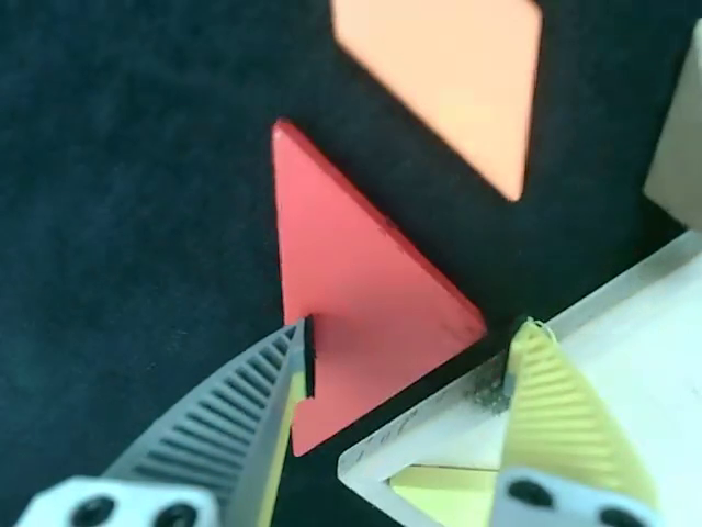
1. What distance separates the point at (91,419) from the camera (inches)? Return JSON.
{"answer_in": 5.9}
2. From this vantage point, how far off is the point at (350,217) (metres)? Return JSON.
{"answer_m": 0.107}
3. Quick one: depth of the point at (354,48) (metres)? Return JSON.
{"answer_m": 0.096}
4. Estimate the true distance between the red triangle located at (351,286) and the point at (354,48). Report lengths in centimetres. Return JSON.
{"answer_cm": 5.1}
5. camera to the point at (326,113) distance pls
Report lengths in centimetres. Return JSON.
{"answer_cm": 10.3}
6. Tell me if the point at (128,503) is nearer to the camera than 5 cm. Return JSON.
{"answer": false}
